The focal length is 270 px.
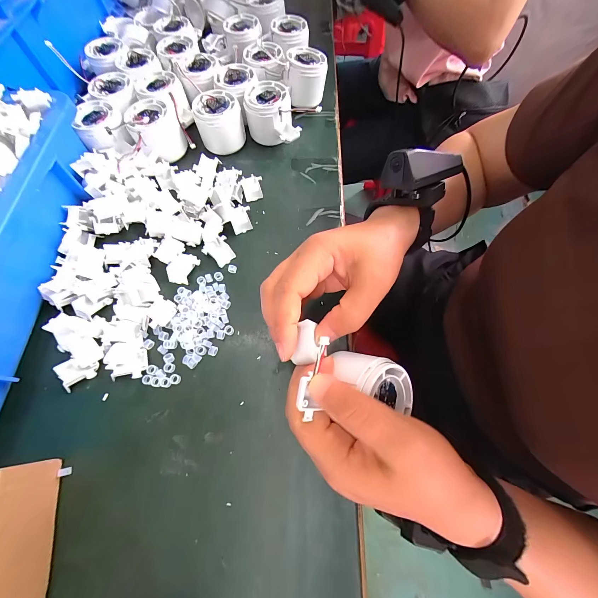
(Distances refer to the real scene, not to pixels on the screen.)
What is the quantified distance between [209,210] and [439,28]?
1.497ft

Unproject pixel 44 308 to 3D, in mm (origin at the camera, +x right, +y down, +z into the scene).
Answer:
(-251, 9, 266)

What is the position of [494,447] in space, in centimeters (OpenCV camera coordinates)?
(20.9, 15.9, 28.9)

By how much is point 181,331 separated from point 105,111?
0.29 m

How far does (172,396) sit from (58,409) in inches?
3.97

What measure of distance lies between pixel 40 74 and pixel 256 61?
0.907 ft

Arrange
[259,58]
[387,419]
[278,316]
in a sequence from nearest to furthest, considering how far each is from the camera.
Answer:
[387,419] → [278,316] → [259,58]

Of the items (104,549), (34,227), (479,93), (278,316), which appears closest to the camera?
(278,316)

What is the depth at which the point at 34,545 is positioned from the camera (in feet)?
0.63

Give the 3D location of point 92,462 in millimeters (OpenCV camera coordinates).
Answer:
(-172, 137, 226)

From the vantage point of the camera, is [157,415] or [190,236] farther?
[190,236]

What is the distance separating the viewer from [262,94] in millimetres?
334

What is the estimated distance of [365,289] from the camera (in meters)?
0.18

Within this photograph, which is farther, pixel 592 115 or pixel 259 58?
pixel 259 58

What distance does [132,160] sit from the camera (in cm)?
32.4

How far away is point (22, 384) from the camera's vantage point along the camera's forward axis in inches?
9.67

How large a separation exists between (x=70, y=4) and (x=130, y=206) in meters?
0.38

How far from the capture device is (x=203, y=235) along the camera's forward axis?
30.1 centimetres

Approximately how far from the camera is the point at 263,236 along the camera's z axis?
0.31 meters

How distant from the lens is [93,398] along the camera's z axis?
24.4cm

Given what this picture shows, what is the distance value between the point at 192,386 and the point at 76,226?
216 millimetres

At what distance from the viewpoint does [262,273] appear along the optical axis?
0.29 meters
